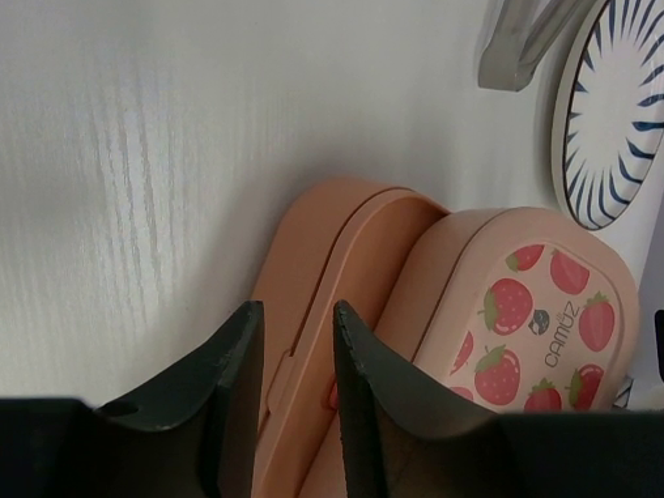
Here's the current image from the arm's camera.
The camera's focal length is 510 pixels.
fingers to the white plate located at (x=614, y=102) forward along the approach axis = 11.2 in
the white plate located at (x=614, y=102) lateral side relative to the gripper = Right
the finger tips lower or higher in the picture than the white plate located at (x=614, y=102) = Lower
